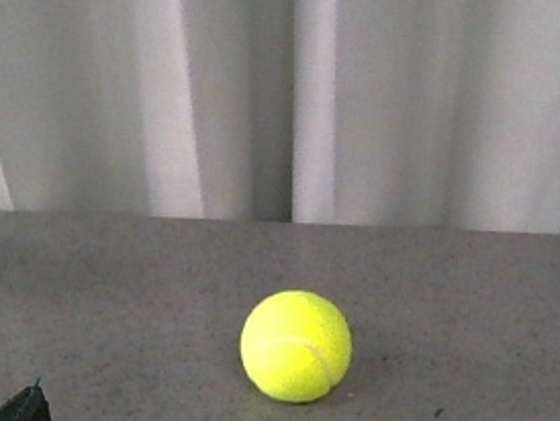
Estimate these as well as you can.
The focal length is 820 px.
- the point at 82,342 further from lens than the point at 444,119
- no
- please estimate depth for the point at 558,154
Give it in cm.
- 67.3cm
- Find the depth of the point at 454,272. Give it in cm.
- 65.3cm
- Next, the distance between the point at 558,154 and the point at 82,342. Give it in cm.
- 40.9cm
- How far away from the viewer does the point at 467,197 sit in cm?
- 72.7cm
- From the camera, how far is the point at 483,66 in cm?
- 66.0cm
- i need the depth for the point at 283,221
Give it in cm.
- 75.6cm
